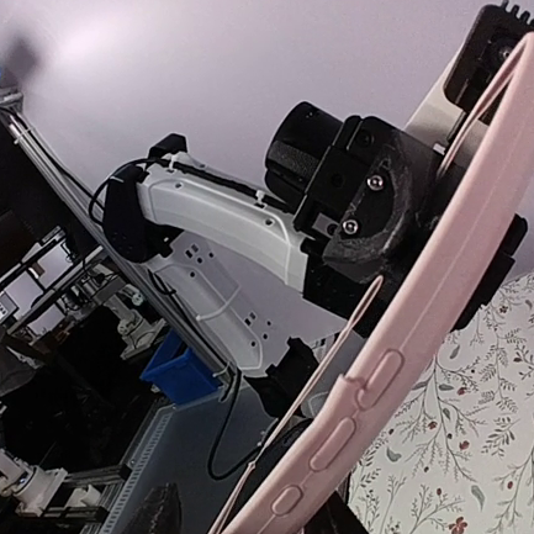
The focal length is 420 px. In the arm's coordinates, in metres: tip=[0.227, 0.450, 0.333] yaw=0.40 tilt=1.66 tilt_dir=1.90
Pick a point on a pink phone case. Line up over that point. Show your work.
Pink phone case: at (426, 307)
Spot straight below the gripper: below the picture
Offset right in the picture ≈ 0.057 m
Offset up in the picture ≈ -0.009 m (as if seen from straight overhead; perspective puts the point's pixel above the landing spot)
Picture right, in the arm's axes = (cos(yaw), sin(yaw)) = (cos(0.40), sin(0.40)) = (0.921, 0.389)
Picture up, in the arm's axes = (-sin(yaw), cos(yaw)) = (-0.389, 0.921)
Move = offset right × picture right + offset up × picture up = 0.057 × (0.921, 0.389) + (-0.009) × (-0.389, 0.921) = (0.056, 0.014) m
Target = tip + move = (0.227, 0.450) + (0.056, 0.014) = (0.283, 0.464) m
Distance to move = √(0.056² + 0.014²) = 0.058 m
Lined up before the move (within 0.02 m)? 0.058 ≥ 0.02, so no
